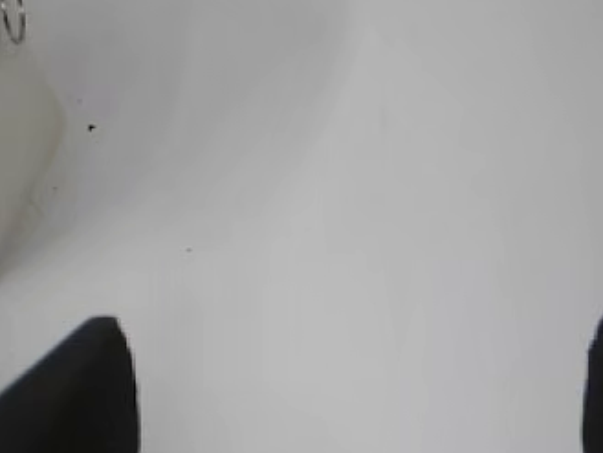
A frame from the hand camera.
> Estimate how far the surface at column 52, row 329 lies from the surface at column 70, row 387 in the physical scene. No need to be exact. Answer in a sentence.
A string stretched from the surface at column 70, row 387 to the surface at column 52, row 329 would measure 29 centimetres.
> What distance is there between the surface at column 391, row 265 and the surface at column 303, row 164? No need to be exact. Answer in a sentence.
Measured point to point, the surface at column 391, row 265 and the surface at column 303, row 164 are 7 centimetres apart.
> Give the depth of the surface at column 400, row 243 relative to the camera. No need to be exact. Answer in a sentence.
In camera coordinates, the surface at column 400, row 243 has a depth of 39 centimetres.
> the depth at the surface at column 283, row 230? No need to be exact. Answer in a sentence.
The surface at column 283, row 230 has a depth from the camera of 40 centimetres.
> What depth would a depth sensor at the camera report for the surface at column 70, row 387? No need to be exact. Answer in a sentence.
From the lens, the surface at column 70, row 387 is about 10 centimetres away.
> What's the z-distance of the surface at column 303, row 164 from the camera? No need to be exact. Answer in a sentence.
The surface at column 303, row 164 lies at roughly 42 centimetres from the camera.
